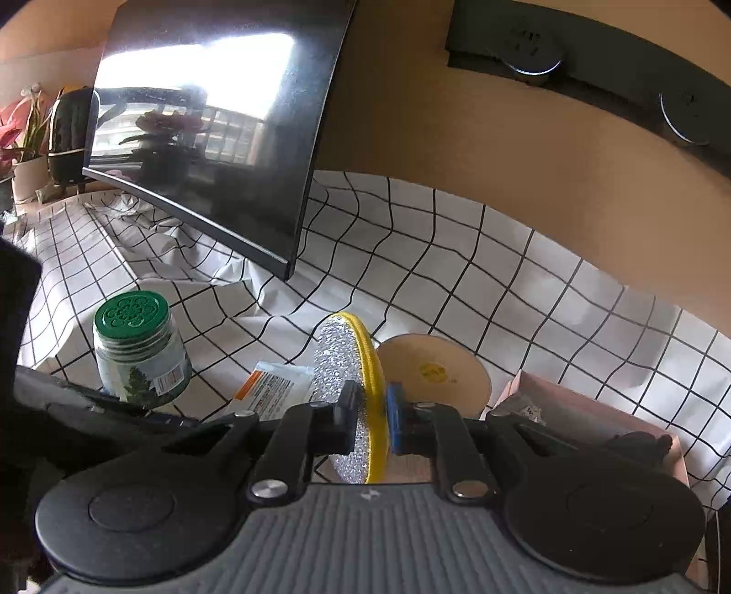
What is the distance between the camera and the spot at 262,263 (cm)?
28.5cm
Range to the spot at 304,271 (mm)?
384mm
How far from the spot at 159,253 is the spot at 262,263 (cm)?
23.2cm
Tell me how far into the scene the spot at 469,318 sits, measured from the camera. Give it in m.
0.316m
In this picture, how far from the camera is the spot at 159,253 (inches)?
15.7in
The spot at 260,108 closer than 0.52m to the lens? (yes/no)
yes
